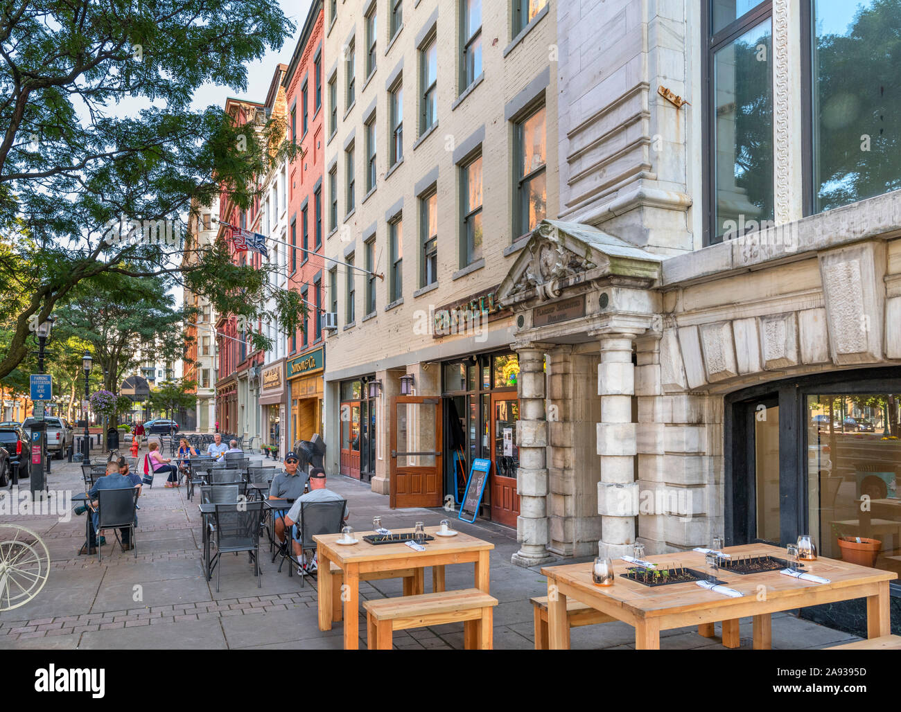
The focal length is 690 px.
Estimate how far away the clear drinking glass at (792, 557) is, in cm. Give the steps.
Edges: (792, 543), (793, 570)
Actual span ≈ 21.9 cm
Apparent span = √((793 − 792)² + (570 − 543)²) = 27 px
Distance = focal length × actual span ÷ apparent span = 690 × 21.9 ÷ 27 = 559.7 cm
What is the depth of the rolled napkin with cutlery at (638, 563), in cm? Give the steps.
Edges: (620, 556), (656, 567)
Actual span ≈ 28.6 cm
Apparent span = √((656 − 620)² + (567 − 556)²) = 38 px
Distance = focal length × actual span ÷ apparent span = 690 × 28.6 ÷ 38 = 519.3 cm
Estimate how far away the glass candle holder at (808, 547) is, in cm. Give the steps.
Edges: (804, 534), (808, 560)
Actual span ≈ 21.7 cm
Apparent span = √((808 − 804)² + (560 − 534)²) = 26 px
Distance = focal length × actual span ÷ apparent span = 690 × 21.7 ÷ 26 = 575.9 cm
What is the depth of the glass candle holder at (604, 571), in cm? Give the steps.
Edges: (603, 557), (603, 586)
Actual span ≈ 19.6 cm
Apparent span = 586 − 557 = 29 px
Distance = focal length × actual span ÷ apparent span = 690 × 19.6 ÷ 29 = 466.3 cm
